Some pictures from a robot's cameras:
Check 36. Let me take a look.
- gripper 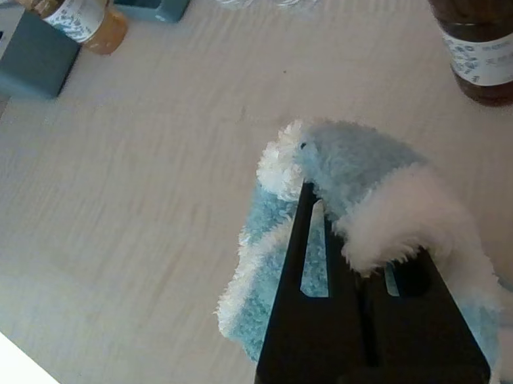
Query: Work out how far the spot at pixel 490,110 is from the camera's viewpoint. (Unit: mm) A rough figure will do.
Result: Looks like 315 millimeters.
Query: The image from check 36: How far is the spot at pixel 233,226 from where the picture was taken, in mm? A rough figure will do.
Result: It's about 430 millimeters away.
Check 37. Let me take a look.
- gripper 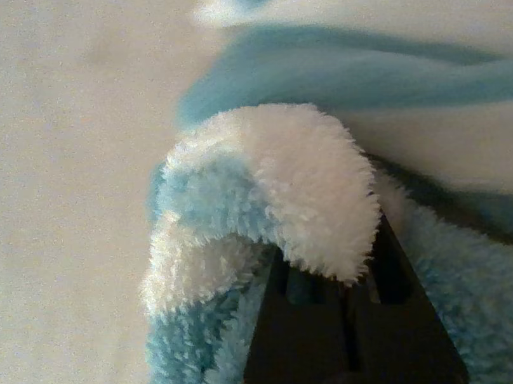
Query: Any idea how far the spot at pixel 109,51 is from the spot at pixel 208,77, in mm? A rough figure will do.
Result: Around 67 millimeters.
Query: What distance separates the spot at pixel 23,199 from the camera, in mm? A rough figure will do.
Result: Looks like 256 millimeters.
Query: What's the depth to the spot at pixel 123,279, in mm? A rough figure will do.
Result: About 221 millimeters.
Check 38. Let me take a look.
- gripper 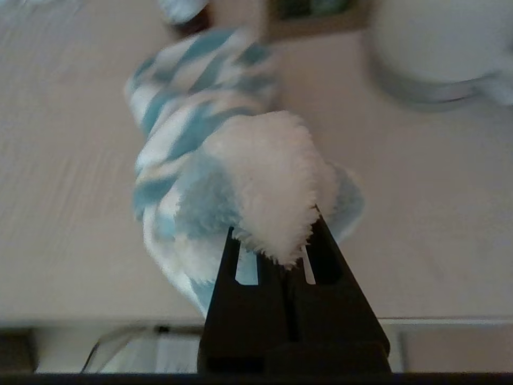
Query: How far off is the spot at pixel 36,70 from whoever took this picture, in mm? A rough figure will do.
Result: It's 527 millimeters away.
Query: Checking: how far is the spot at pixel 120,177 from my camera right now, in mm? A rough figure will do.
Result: Estimated at 425 millimeters.
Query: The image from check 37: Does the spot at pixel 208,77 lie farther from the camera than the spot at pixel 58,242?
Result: No
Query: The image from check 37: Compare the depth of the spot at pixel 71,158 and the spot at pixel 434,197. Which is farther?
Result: The farther one is the spot at pixel 71,158.
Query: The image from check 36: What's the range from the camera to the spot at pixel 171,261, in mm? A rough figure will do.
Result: Looks like 464 millimeters.
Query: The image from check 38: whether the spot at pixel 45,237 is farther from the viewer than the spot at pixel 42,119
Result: No
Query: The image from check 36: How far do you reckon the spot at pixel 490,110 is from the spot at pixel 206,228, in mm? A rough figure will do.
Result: Roughly 292 millimeters in a straight line.
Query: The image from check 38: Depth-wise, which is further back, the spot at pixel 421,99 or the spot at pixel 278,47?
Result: Farther: the spot at pixel 278,47
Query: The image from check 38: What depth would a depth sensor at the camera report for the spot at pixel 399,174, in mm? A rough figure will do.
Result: Approximately 364 millimeters.
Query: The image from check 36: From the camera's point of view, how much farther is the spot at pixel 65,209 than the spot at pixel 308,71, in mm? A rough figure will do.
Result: Approximately 170 millimeters.
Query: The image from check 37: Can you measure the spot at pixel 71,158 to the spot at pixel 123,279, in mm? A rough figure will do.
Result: They're about 76 millimeters apart.
